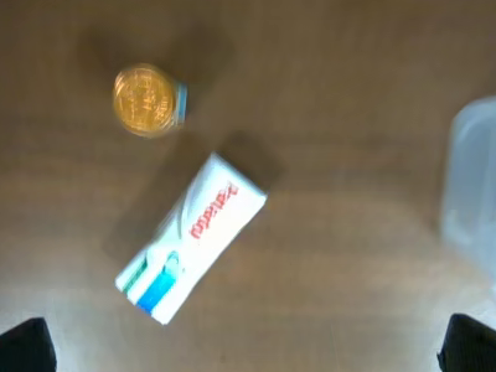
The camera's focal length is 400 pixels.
the small gold-lidded jar @ x=149, y=97 offset from gripper (L/R) (m; count right as positive) = -0.06
camera depth of the small gold-lidded jar @ x=149, y=97 (m) = 0.25
Wrist camera up/down from the gripper's centerline toward the small gold-lidded jar @ x=149, y=97 = up
